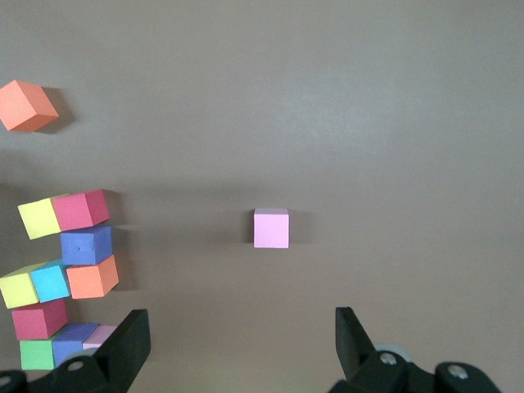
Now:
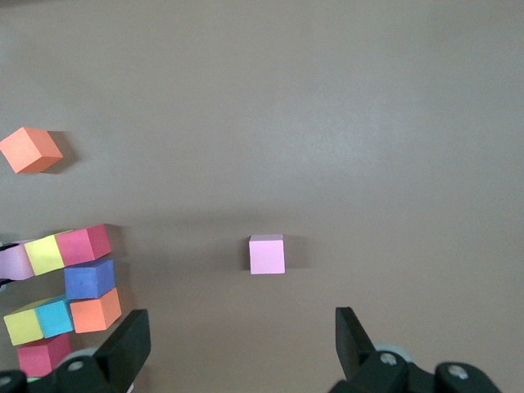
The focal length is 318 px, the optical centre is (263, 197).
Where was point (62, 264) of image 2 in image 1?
[58, 229]
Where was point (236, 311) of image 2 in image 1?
[235, 283]
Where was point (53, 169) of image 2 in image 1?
[48, 129]
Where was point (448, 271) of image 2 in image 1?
[449, 253]
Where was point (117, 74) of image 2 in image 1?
[119, 29]
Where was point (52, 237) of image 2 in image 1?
[48, 201]
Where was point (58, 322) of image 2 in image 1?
[54, 287]
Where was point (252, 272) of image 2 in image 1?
[255, 245]
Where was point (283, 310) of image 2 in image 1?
[283, 284]
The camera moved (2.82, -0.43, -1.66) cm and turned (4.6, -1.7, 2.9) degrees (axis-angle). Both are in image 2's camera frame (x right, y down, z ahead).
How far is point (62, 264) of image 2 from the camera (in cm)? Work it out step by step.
Same point in image 1: (58, 229)
Lens distortion: small
Without the rotation = (58, 229) rotated by (-4.6, 1.7, -2.9) degrees = (71, 264)
Disparity in x = 71 - 62 = 9 px, too small to triangulate
Estimated depth ≈ 57.7 cm
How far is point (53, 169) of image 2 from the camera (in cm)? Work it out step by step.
Same point in image 1: (48, 129)
Lens distortion: small
Without the rotation = (48, 129) rotated by (-4.6, 1.7, -2.9) degrees = (62, 167)
Disparity in x = 62 - 53 = 9 px, too small to triangulate
Estimated depth ≈ 62.6 cm
